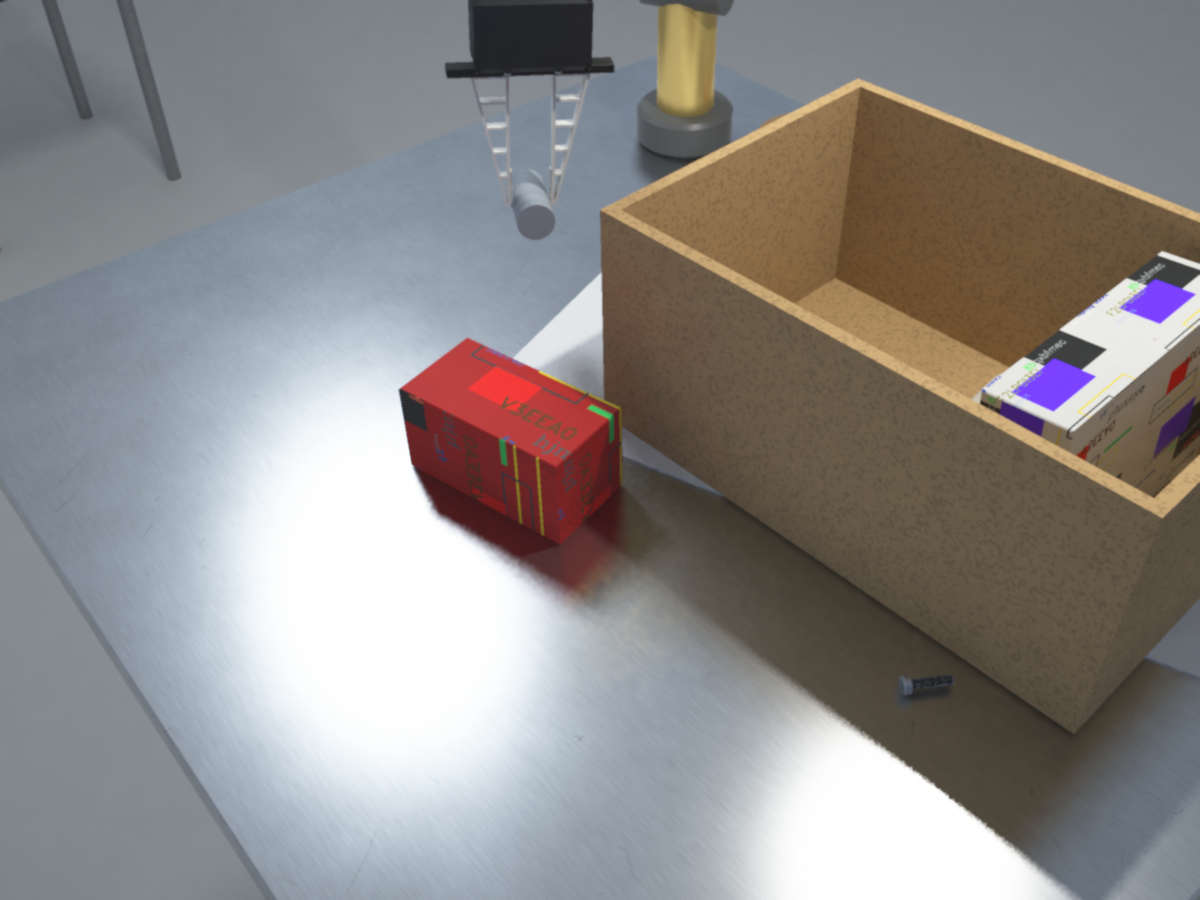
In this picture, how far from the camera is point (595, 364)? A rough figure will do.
About 0.93 meters.
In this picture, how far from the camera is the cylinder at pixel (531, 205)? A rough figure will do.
About 0.86 meters.
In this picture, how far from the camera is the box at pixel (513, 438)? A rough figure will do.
About 0.77 meters.
